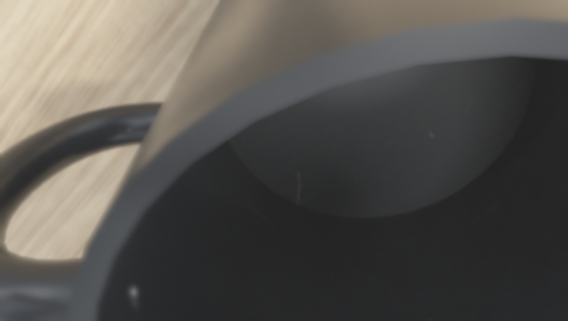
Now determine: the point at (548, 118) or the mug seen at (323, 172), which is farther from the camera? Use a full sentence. Of the point at (548, 118) and the mug seen at (323, 172), the one farther from the camera is the mug seen at (323, 172).
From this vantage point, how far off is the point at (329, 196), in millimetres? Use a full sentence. The distance between the lens and the point at (329, 196) is 161 mm.
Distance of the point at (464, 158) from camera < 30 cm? Yes.
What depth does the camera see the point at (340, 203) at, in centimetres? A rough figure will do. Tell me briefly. The depth of the point at (340, 203) is 16 cm.
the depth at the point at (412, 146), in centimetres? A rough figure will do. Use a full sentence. The range from the camera to the point at (412, 146) is 15 cm.
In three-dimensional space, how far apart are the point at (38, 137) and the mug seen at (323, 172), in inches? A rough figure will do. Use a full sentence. The point at (38, 137) and the mug seen at (323, 172) sit about 3 in from each other.
